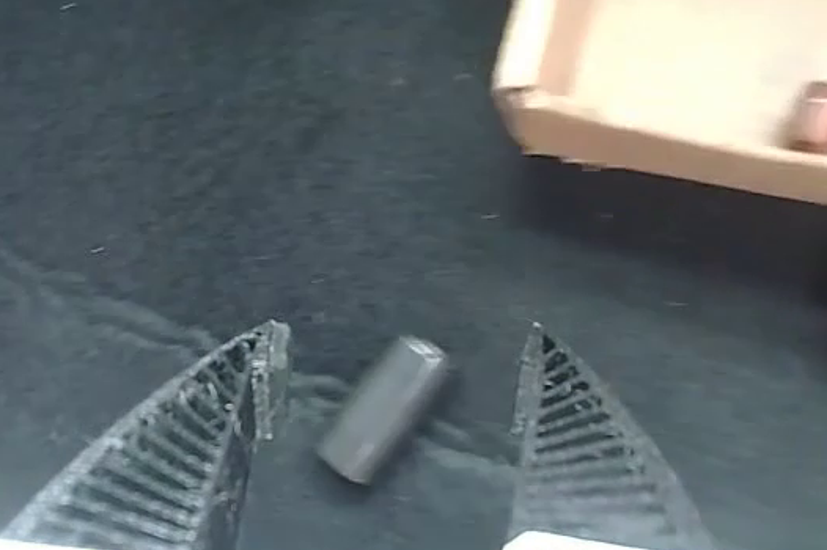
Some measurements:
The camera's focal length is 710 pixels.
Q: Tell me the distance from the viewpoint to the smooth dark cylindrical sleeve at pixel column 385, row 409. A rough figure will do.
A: 18 centimeters
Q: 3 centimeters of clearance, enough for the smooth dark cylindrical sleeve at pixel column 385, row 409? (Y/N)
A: Y
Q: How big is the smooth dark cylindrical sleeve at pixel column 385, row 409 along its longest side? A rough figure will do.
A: 4 centimeters
